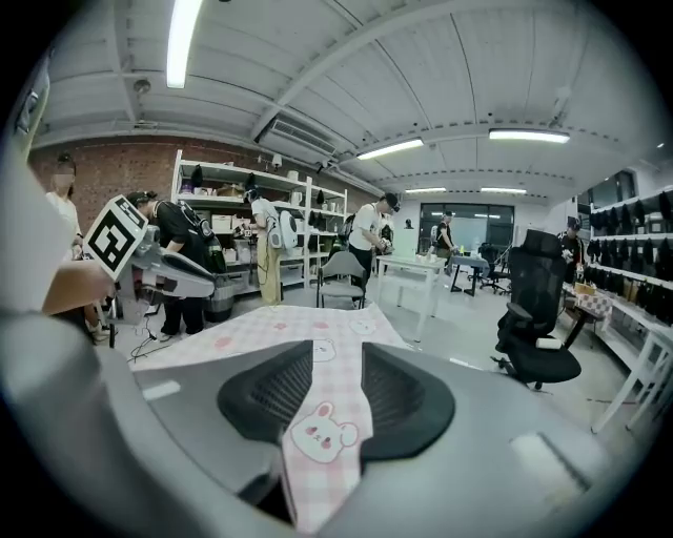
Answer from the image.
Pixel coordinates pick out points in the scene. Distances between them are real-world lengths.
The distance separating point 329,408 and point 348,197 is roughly 14.5 feet.
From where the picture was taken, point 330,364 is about 1.0 feet away.
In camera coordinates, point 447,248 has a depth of 9.7 feet.
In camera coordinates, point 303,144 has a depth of 7.6 feet.
